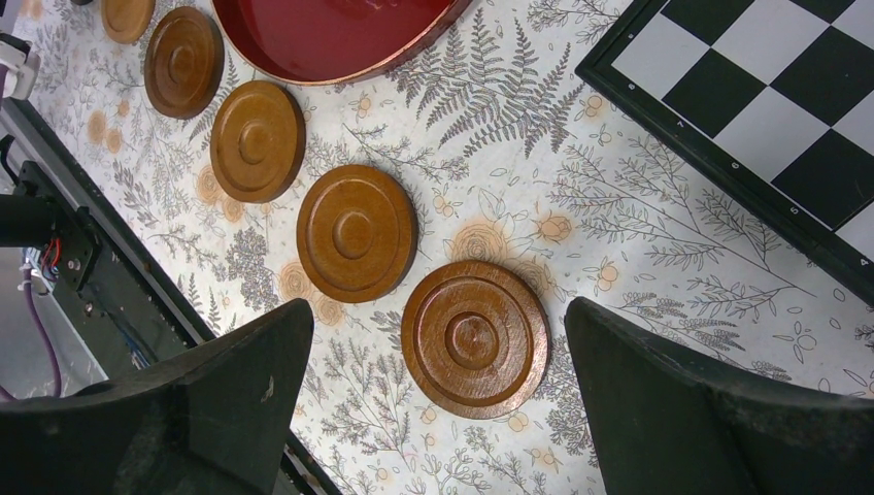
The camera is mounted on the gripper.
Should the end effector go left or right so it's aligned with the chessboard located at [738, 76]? right
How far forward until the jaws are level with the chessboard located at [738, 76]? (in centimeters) 13.9
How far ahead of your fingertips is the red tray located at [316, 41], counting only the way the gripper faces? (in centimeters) 29.5
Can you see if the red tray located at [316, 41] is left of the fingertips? yes
